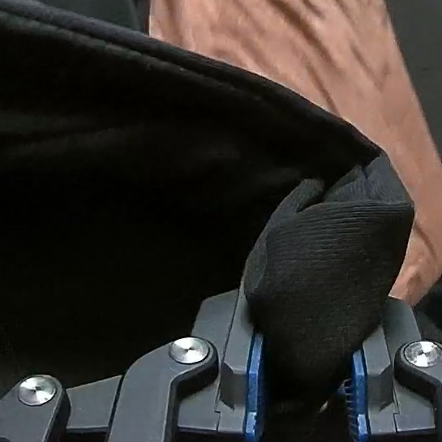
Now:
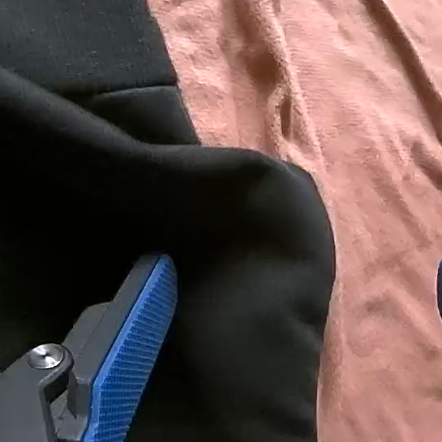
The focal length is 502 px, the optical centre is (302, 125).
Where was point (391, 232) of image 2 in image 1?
[233, 16]
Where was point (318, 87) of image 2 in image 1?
out of view
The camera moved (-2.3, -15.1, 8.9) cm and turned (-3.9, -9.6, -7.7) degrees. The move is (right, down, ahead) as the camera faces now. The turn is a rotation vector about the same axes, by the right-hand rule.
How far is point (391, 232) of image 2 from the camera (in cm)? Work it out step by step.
Same point in image 1: (233, 16)
Lens distortion: small
Corrected for the turn = (233, 16) rotated by (3.9, 9.6, 7.7) degrees = (335, -22)
Disparity in y = -22 - 232 = -254 px
Pixels from centre = -22 - 125 = -147 px
Depth = (focal length * move down - pixels from centre * move ahead) / disparity = (502 * (-15.1) - (-147) * 8.9) / (-254) = (-7580.2 - (-1308.3)) / (-254) = -6271.9 / (-254) = 24.7 cm
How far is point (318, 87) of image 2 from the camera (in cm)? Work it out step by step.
Same point in image 1: out of view, so can't triangulate
Depth ≈ 22.1 cm
